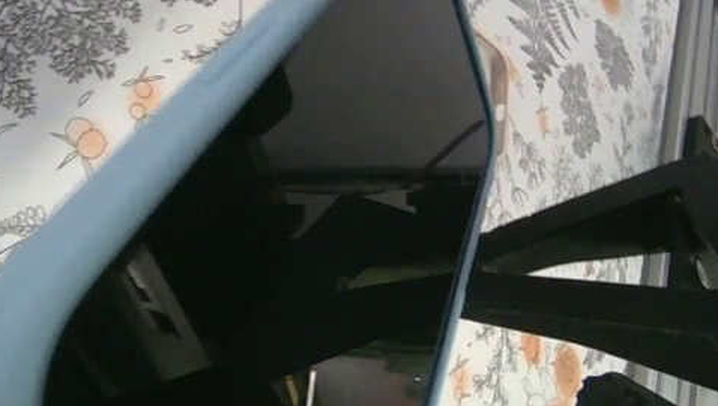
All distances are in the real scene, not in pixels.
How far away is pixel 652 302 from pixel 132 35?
7.44 inches

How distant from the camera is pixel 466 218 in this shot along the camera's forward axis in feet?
0.501

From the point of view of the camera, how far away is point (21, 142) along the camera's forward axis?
0.643ft

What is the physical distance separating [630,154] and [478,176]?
1.302ft

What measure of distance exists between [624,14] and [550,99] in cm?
17.3

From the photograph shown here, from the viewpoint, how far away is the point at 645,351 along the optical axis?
132mm

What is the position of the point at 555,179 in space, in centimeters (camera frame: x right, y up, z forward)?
(12.3, 1.5, 42.7)

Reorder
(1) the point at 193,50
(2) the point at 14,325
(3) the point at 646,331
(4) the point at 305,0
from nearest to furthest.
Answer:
(2) the point at 14,325 → (4) the point at 305,0 → (3) the point at 646,331 → (1) the point at 193,50

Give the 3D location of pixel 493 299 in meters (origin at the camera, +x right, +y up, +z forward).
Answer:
(0.028, -0.021, 0.144)

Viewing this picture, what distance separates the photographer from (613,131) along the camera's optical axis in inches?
19.76

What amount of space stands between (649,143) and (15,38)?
1.604 feet

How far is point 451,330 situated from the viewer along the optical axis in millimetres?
137

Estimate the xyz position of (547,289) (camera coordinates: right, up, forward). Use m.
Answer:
(0.040, -0.018, 0.144)

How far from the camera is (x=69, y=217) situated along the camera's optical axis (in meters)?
0.058

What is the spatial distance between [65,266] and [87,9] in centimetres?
19.4

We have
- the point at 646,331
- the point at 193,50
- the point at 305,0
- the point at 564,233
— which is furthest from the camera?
the point at 193,50

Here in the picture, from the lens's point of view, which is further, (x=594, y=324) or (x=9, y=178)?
(x=9, y=178)

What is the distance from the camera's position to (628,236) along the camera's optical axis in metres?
0.164

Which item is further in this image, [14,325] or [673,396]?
[673,396]

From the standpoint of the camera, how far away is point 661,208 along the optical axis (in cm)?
16.3

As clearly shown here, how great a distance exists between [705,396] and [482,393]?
0.854 feet

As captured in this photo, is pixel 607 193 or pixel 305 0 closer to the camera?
pixel 305 0

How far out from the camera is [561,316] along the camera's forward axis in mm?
138
